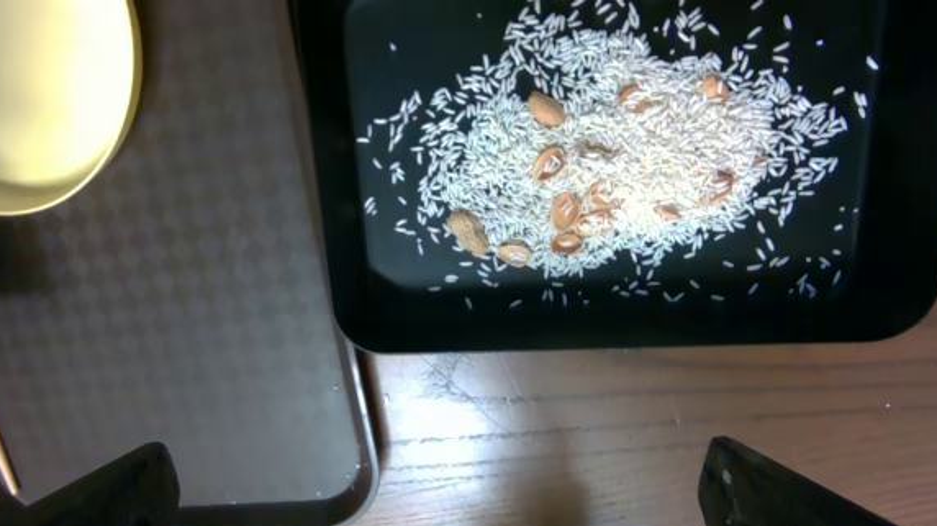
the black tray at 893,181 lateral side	right
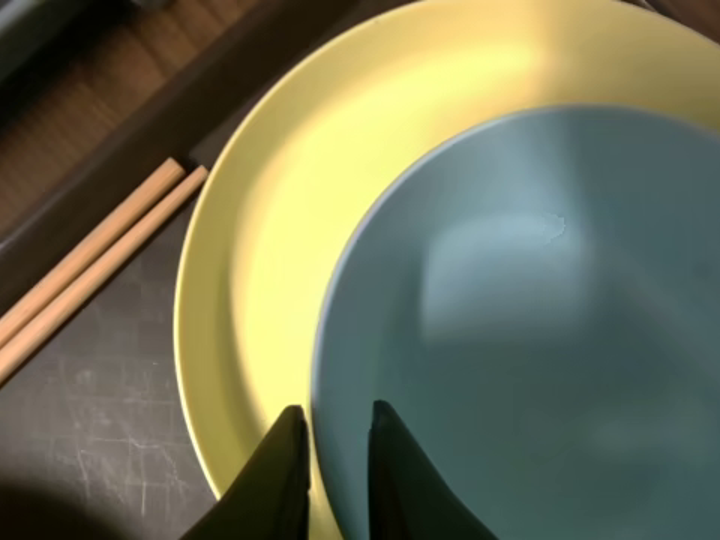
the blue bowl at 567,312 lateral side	right
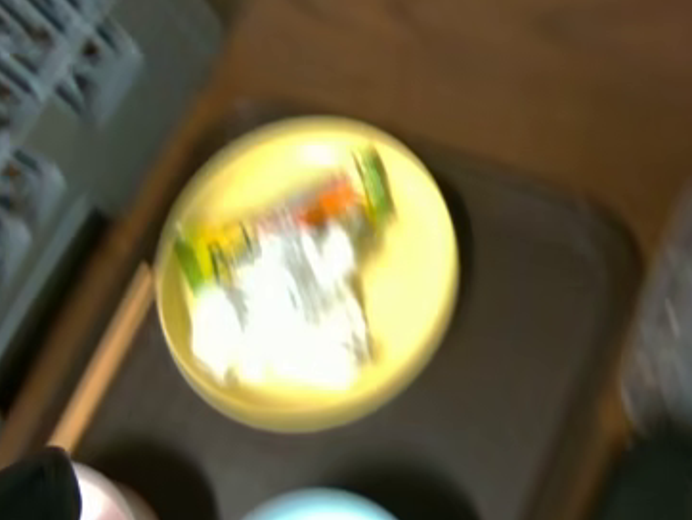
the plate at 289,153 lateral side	left
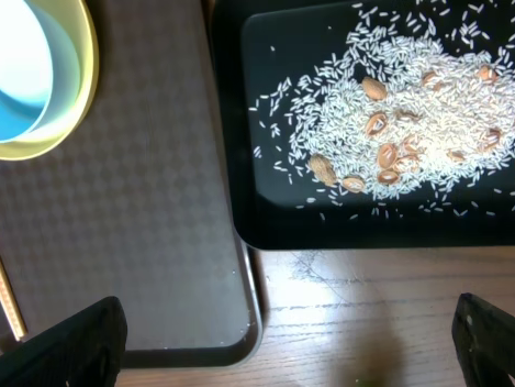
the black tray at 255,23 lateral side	left
